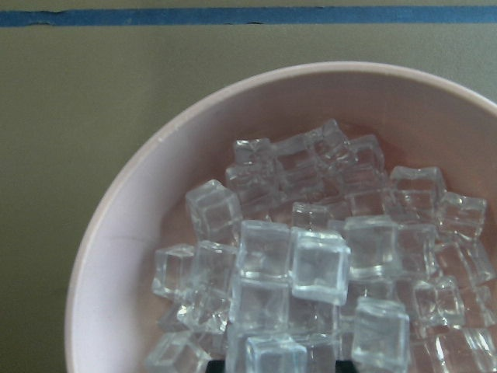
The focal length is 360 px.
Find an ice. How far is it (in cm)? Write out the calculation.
Location: (320, 270)
Edge pixels: (317, 300), (321, 232)
Apparent size = √((321 - 317)² + (300 - 232)²) = 68 px
Actual size ≈ 2.8 cm
Distance = focal length · actual size / apparent size = 360 · 2.8 / 68 = 14.8 cm
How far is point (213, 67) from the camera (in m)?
0.221
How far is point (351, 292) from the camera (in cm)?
16.5
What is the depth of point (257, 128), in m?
0.165
